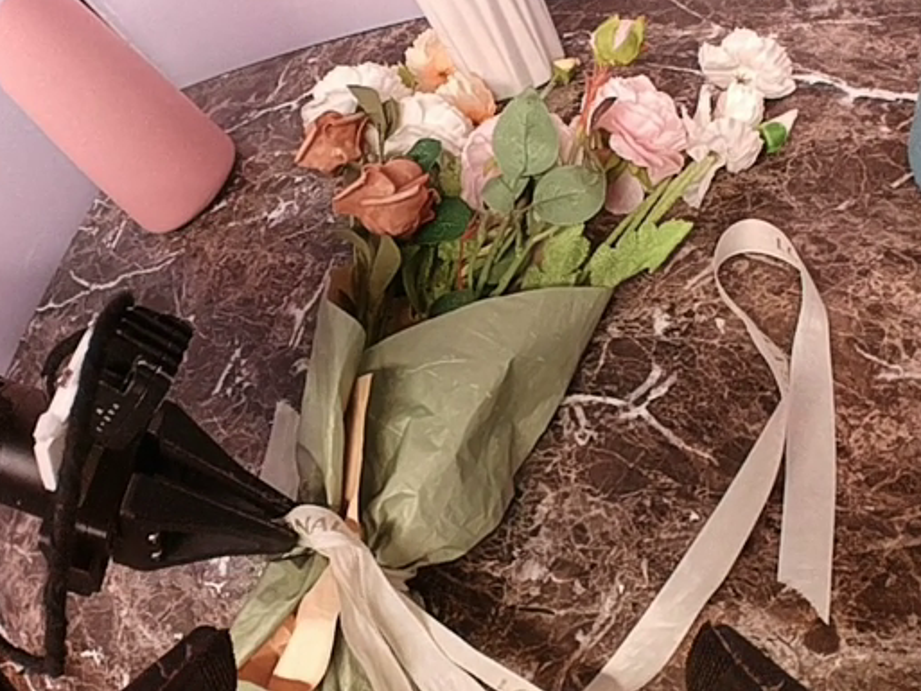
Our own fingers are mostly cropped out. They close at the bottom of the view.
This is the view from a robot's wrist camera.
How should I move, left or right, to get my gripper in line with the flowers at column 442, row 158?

Left

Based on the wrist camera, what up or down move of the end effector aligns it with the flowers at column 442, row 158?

Up 4.1 cm

